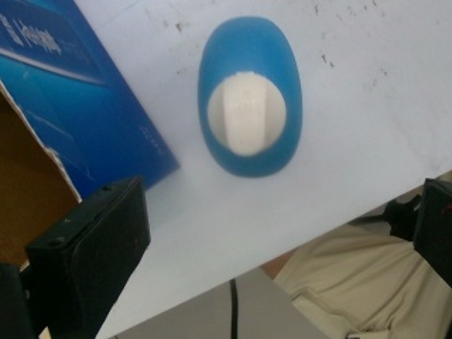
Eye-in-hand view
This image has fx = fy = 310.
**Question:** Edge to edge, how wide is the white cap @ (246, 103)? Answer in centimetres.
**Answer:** ~3.3cm

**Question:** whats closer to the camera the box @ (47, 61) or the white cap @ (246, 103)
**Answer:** The white cap

